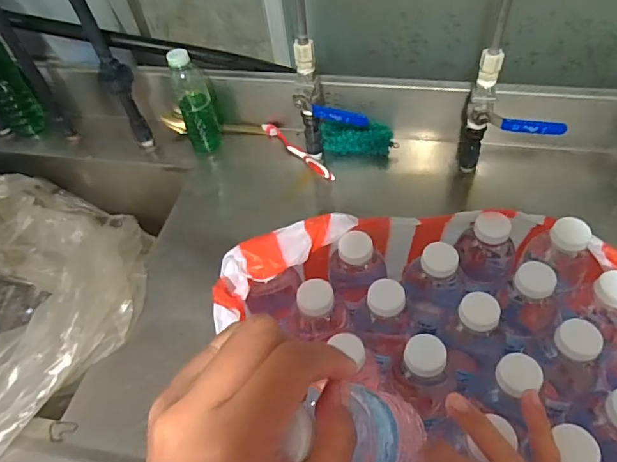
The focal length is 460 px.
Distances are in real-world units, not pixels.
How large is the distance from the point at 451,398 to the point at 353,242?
0.568ft

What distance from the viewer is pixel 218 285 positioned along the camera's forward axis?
1.298ft

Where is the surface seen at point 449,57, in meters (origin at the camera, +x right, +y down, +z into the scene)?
(0.242, -0.297, 0.782)

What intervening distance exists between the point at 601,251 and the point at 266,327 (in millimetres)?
358

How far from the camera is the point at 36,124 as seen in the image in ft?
2.997

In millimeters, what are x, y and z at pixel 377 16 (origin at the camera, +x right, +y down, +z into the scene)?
(115, -357, 767)

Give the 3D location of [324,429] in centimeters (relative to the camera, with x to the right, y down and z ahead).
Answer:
(0.6, 8.0, 18.6)

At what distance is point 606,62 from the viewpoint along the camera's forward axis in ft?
2.330

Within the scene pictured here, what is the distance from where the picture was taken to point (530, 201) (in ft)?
2.436

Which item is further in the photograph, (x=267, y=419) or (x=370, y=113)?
(x=370, y=113)

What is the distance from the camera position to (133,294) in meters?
0.641

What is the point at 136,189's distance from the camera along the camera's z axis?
92.9 centimetres

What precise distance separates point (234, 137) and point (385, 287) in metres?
0.549

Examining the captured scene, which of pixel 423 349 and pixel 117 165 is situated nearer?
pixel 423 349

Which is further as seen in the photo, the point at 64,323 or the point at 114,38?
the point at 114,38

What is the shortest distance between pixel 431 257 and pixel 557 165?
470mm

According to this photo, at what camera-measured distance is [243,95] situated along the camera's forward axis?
0.839m

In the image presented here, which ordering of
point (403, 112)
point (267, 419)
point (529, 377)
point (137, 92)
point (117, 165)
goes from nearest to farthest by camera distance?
point (267, 419) < point (529, 377) < point (137, 92) < point (117, 165) < point (403, 112)

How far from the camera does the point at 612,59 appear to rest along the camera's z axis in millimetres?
702

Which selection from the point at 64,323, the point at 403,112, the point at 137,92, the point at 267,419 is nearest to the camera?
the point at 267,419

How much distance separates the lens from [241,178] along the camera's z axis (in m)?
0.810

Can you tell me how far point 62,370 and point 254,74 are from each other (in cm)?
52.6

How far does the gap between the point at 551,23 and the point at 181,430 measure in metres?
0.763
